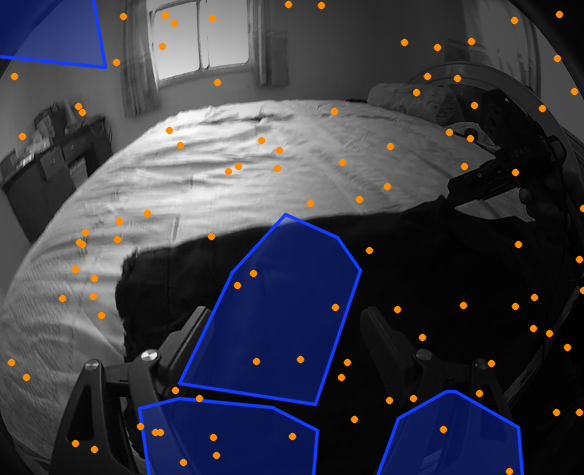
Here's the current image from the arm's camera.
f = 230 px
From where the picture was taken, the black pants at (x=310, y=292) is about twelve centimetres away.
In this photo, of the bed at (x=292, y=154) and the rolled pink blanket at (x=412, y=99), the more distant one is the rolled pink blanket.
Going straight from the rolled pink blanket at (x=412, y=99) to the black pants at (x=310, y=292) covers one hundred forty-five centimetres.
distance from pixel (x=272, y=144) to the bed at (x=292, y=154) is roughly seven centimetres
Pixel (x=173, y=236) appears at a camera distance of twenty-two centimetres.
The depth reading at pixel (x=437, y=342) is twelve centimetres.
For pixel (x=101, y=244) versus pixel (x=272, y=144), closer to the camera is pixel (x=101, y=244).
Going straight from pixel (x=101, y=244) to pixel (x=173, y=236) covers ten centimetres.
